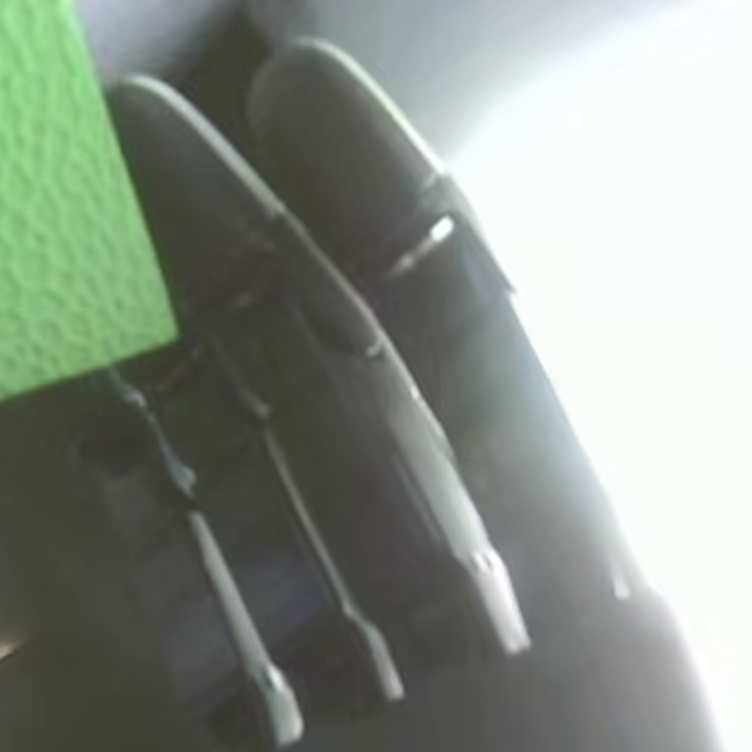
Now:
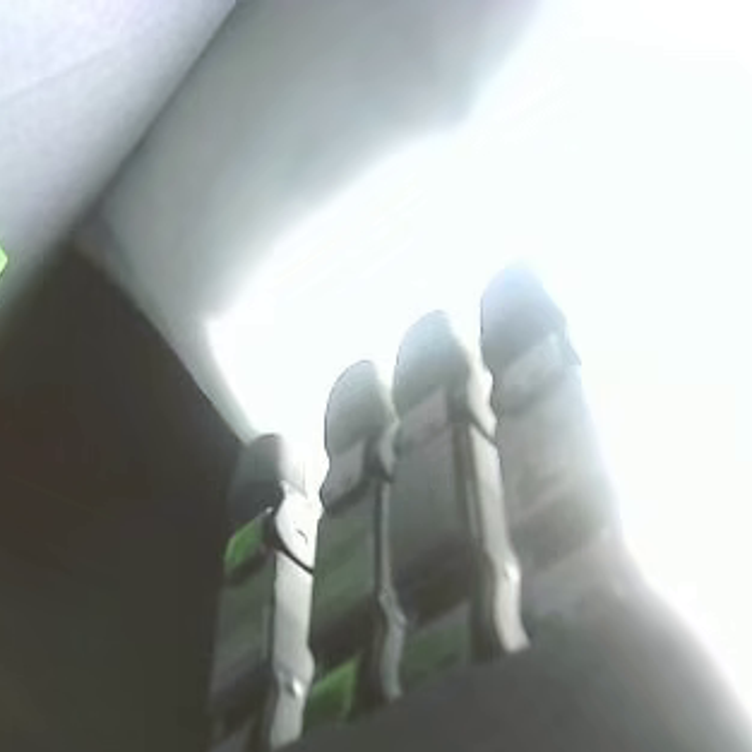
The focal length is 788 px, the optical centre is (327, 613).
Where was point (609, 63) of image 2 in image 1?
out of view
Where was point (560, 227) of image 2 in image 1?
out of view
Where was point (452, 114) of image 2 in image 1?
out of view
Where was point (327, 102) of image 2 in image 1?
out of view
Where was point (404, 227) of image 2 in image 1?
out of view
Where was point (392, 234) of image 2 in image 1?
out of view
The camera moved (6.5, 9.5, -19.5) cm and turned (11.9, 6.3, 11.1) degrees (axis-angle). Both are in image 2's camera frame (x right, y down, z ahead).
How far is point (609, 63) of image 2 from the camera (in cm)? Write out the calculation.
Match in image 1: out of view, so can't triangulate
Depth by eye ≈ 40.9 cm
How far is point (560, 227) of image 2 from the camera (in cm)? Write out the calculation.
Match in image 1: out of view, so can't triangulate
Depth by eye ≈ 47.2 cm
